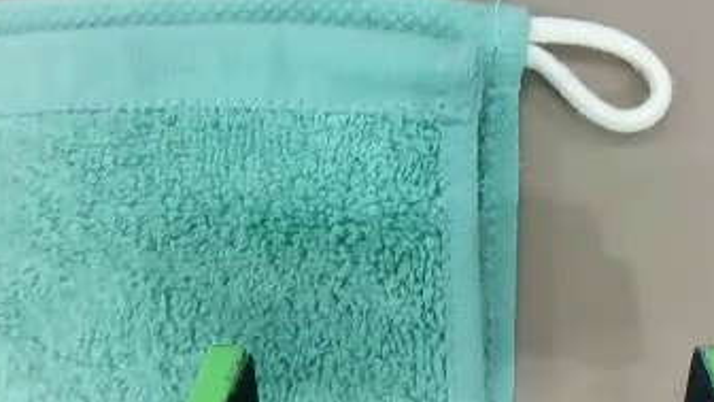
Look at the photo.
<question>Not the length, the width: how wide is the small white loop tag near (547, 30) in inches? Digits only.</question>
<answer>0.7</answer>
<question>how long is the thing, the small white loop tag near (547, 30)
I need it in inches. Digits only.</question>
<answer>1.2</answer>
